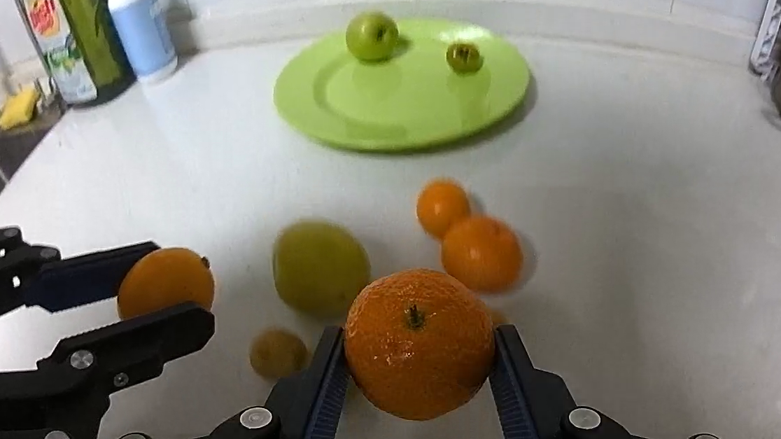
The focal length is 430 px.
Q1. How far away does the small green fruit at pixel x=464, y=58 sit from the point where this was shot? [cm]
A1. Depth: 36.1 cm.

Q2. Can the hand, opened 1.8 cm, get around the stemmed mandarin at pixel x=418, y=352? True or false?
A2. False.

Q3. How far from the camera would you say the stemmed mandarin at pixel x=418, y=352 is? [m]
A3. It's roughly 0.096 m from the lens.

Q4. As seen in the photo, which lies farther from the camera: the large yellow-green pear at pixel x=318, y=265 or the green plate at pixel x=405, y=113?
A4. The green plate is further.

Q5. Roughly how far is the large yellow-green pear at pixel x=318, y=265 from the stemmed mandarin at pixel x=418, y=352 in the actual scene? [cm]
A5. 11.2 cm or so.

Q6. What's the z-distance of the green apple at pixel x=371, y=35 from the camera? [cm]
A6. 37.1 cm.

